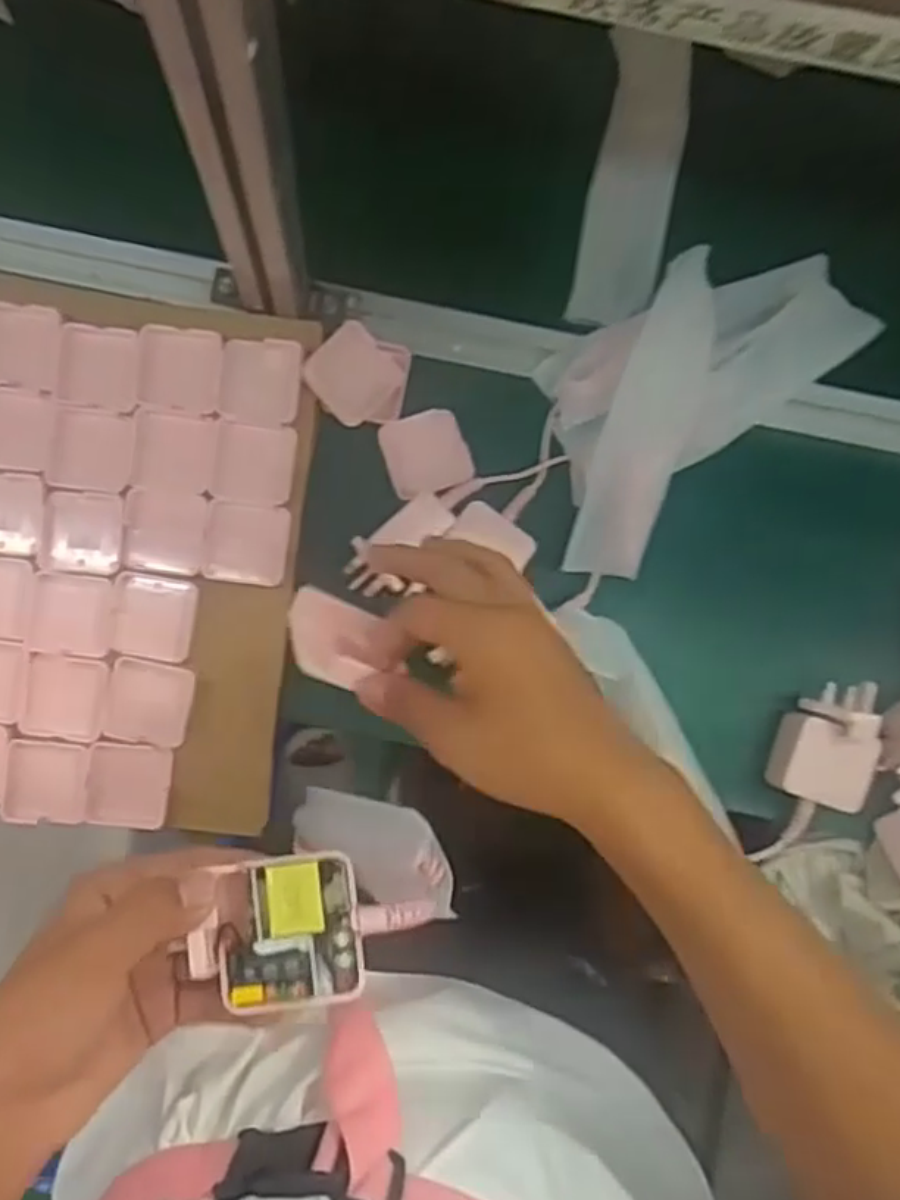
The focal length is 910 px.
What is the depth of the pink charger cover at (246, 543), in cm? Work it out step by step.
Edge pixels: (206, 539), (289, 549)
Physical size ≈ 6.2 cm
Apparent size = sqrt((289 - 206)^2 + (549 - 539)^2) = 84 px
Depth = focal length * physical size / apparent size = 910 * 6.2 / 84 = 67.2 cm
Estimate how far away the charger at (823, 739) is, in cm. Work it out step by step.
Edge pixels: (830, 684), (831, 810)
Physical size ≈ 9.3 cm
Apparent size = sqrt((831 - 830)^2 + (810 - 684)^2) = 126 px
Depth = focal length * physical size / apparent size = 910 * 9.3 / 126 = 67.2 cm
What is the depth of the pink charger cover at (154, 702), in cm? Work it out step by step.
Edge pixels: (106, 695), (191, 710)
Physical size ≈ 6.4 cm
Apparent size = sqrt((191 - 106)^2 + (710 - 695)^2) = 86 px
Depth = focal length * physical size / apparent size = 910 * 6.4 / 86 = 67.7 cm
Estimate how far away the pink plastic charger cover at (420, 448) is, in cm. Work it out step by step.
Edge pixels: (386, 468), (467, 444)
Physical size ≈ 6.5 cm
Apparent size = sqrt((467 - 386)^2 + (468 - 444)^2) = 84 px
Depth = focal length * physical size / apparent size = 910 * 6.5 / 84 = 70.4 cm
